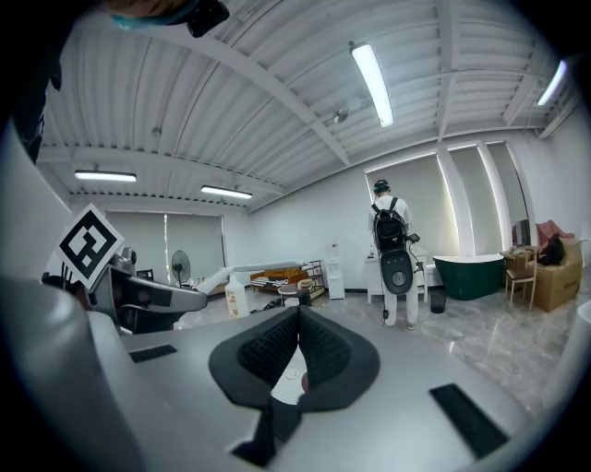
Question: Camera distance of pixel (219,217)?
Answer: About 4.54 m from the camera.

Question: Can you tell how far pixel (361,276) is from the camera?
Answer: I'd estimate 2.98 m.

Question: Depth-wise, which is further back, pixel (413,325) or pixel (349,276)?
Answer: Pixel (349,276), I'd say.

